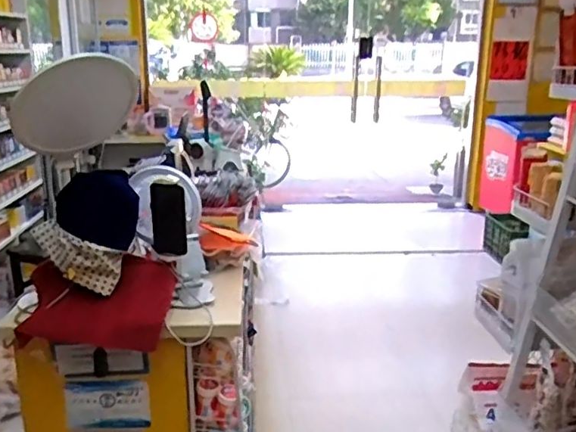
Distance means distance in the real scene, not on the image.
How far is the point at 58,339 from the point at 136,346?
150mm

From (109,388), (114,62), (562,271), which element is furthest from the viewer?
(562,271)

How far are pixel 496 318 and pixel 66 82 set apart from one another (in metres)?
1.320

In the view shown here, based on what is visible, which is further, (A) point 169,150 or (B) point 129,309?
(A) point 169,150

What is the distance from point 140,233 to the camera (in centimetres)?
141.1

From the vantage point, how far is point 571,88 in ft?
5.271

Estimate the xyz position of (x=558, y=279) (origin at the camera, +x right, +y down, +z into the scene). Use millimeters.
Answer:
(759, 179, 1659)

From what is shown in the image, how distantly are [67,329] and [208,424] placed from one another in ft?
1.256

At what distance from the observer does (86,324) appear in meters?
1.105

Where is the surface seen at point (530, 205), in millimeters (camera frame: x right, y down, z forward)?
(680, -30, 1656)

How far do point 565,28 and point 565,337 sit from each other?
796 mm

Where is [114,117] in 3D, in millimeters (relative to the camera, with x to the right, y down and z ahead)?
(-341, -193, 1121)

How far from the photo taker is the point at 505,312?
5.514ft

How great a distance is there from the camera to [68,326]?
110.1cm

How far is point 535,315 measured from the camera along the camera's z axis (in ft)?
5.063

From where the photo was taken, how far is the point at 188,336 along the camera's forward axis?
1129 mm

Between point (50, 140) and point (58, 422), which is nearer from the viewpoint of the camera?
point (50, 140)

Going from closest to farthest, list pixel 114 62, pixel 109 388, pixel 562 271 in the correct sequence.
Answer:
1. pixel 114 62
2. pixel 109 388
3. pixel 562 271

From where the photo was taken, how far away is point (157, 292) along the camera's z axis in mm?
1186

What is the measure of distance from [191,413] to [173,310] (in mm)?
242

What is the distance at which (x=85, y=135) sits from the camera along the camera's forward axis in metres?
1.111

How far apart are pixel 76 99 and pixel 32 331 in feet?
1.495

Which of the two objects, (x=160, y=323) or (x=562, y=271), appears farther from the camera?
(x=562, y=271)
